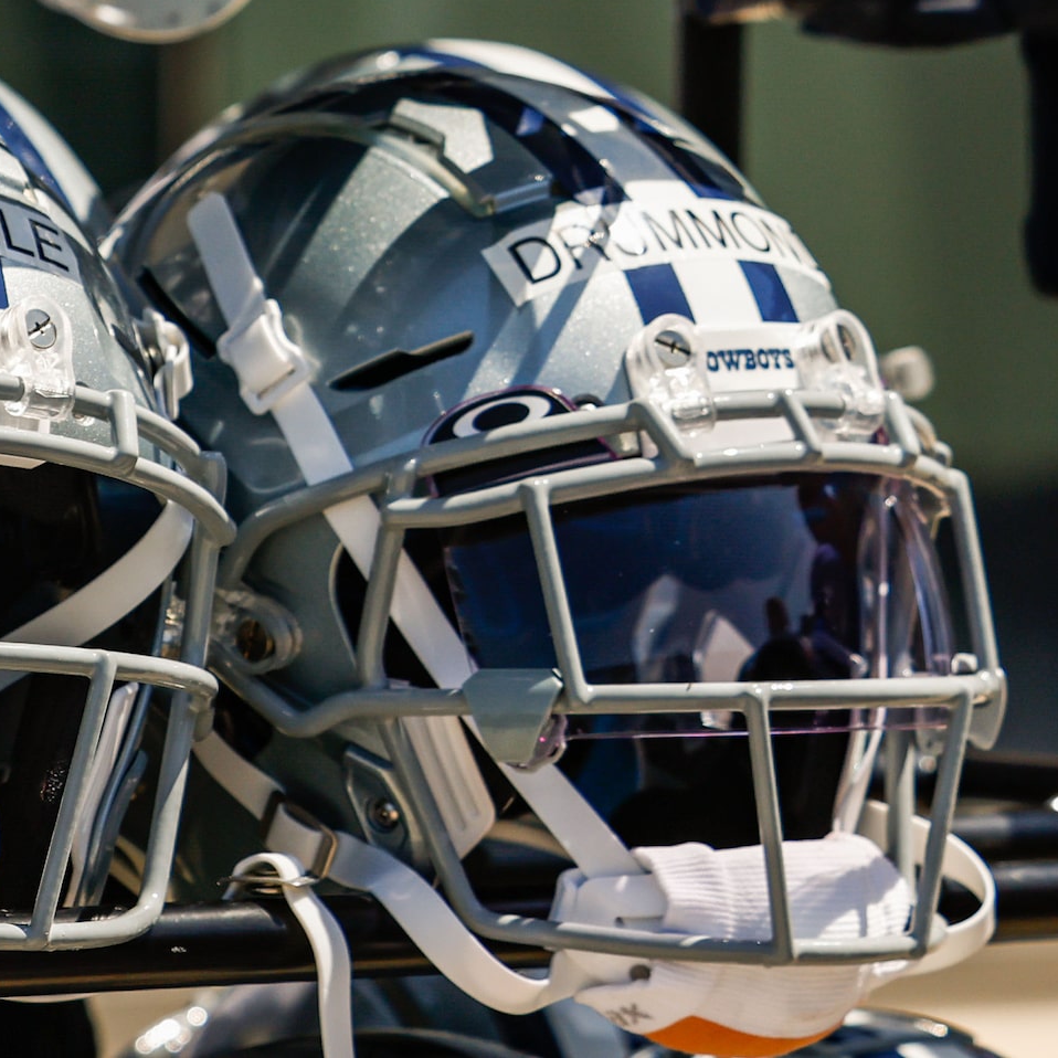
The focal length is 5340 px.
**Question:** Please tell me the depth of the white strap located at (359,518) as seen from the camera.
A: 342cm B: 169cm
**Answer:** B

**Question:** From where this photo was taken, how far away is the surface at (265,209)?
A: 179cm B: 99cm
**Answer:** A

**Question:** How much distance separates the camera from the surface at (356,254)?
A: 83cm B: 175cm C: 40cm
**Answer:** B

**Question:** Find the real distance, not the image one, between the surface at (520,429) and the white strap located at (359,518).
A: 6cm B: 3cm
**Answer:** A

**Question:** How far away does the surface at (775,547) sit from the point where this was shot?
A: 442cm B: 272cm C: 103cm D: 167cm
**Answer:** D

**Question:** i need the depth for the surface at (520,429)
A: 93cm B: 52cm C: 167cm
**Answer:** C

